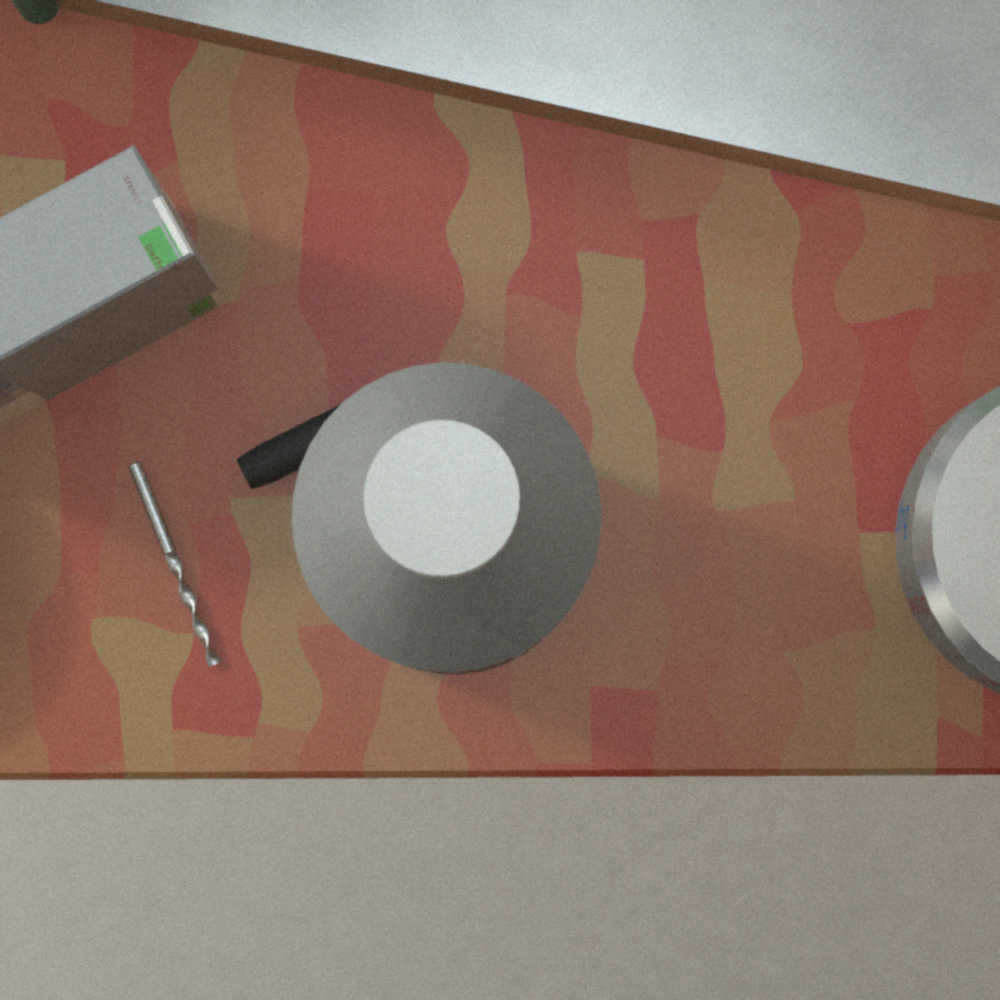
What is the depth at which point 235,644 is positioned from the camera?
628mm

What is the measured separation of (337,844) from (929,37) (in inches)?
32.13

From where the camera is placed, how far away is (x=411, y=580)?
1.596 feet

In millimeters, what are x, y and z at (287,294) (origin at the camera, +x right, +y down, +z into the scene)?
(-56, -54, 635)

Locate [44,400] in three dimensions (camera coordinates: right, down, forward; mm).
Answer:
(-119, -26, 630)

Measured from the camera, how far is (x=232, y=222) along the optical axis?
637 millimetres

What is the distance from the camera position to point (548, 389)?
633mm

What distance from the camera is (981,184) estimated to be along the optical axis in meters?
0.620

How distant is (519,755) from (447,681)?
2.7 cm

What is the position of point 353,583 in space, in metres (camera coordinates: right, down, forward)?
(-0.030, 0.017, 0.499)

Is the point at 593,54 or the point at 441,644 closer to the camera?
the point at 441,644

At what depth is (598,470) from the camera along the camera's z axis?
24.88 inches

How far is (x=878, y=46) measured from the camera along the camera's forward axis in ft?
2.044

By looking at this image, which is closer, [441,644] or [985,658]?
[441,644]

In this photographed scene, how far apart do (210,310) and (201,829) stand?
760mm

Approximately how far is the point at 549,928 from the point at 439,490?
915mm

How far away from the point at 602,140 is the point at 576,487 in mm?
161

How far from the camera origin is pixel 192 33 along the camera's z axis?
2.083ft

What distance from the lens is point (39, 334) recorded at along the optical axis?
562 millimetres

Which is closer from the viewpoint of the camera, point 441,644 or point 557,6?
point 441,644

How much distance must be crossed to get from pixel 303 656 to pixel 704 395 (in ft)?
0.410
